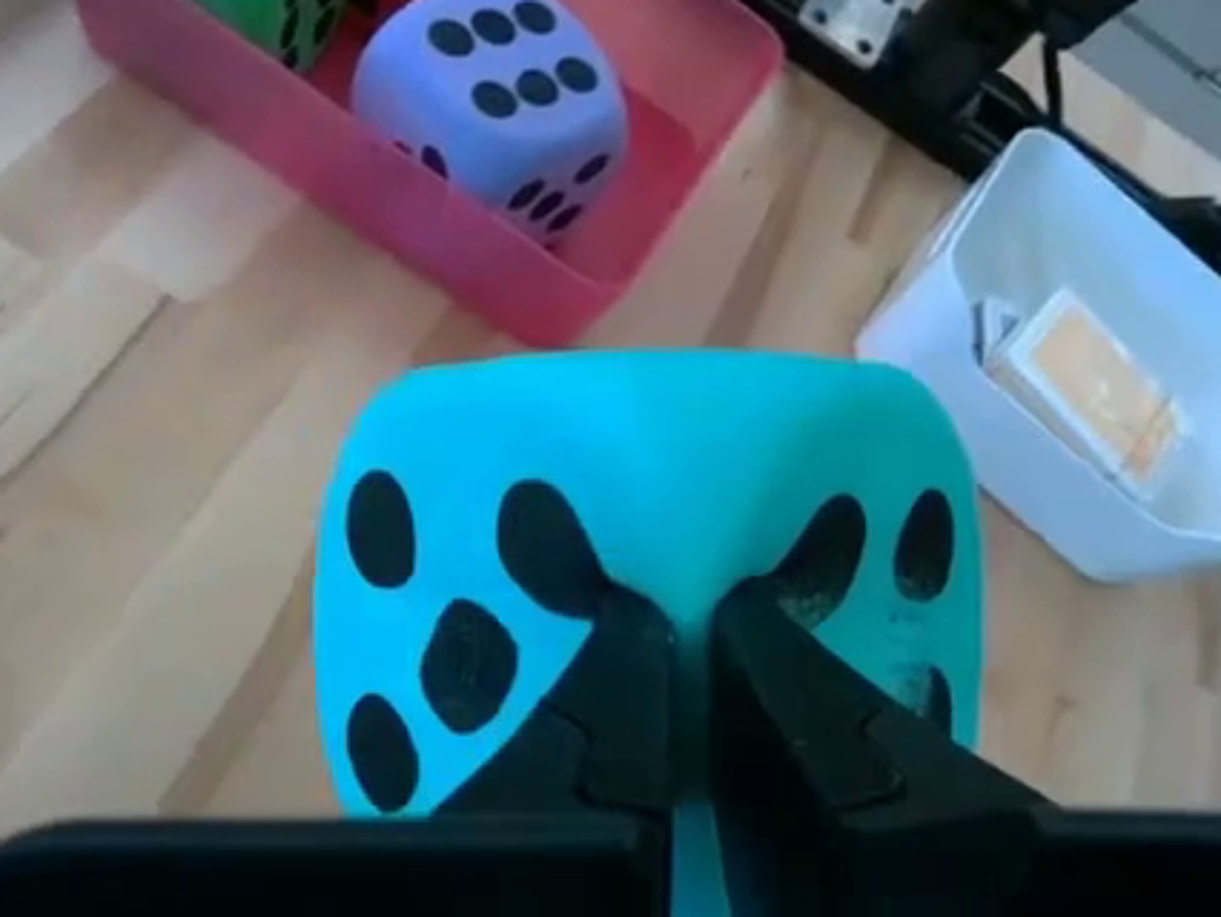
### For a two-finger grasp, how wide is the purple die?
Approx. 3.8 inches

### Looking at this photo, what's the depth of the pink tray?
Approx. 17.7 inches

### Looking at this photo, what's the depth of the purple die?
Approx. 13.0 inches

